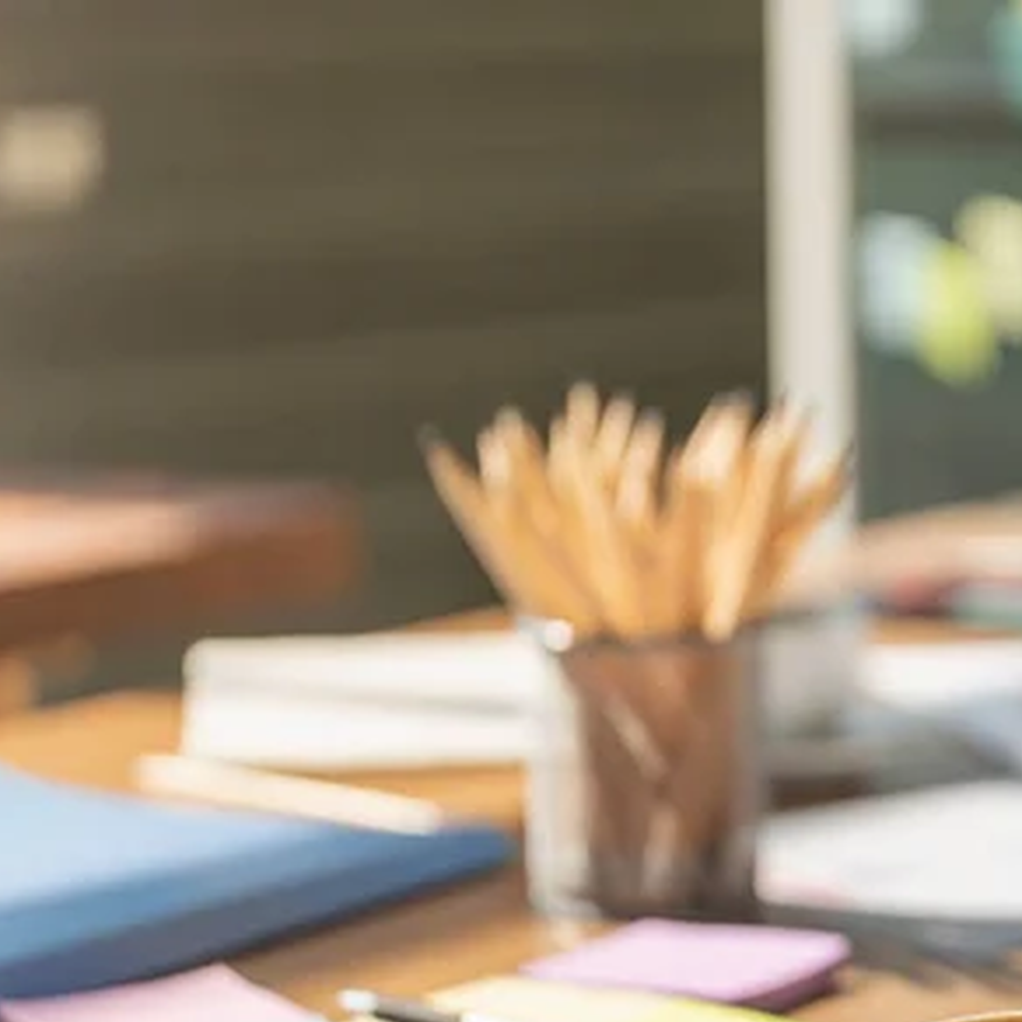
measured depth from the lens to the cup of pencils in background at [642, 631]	169cm
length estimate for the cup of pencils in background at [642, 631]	18cm
